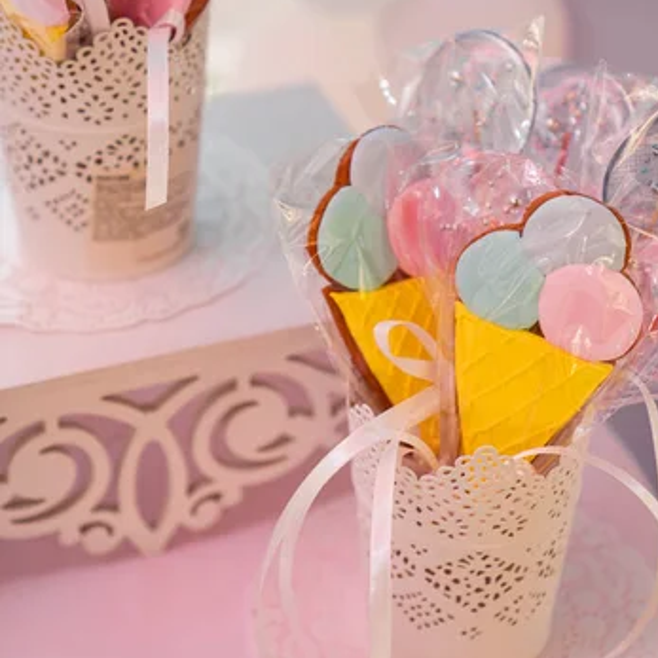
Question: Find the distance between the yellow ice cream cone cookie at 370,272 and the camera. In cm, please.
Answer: 96.9 centimetres

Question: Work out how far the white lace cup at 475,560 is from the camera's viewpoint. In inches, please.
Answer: 38.1 inches

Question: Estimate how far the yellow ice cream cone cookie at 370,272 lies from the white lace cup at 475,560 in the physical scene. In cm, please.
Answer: 15.4 centimetres

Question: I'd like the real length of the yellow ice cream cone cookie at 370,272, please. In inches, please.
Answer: 6.1 inches

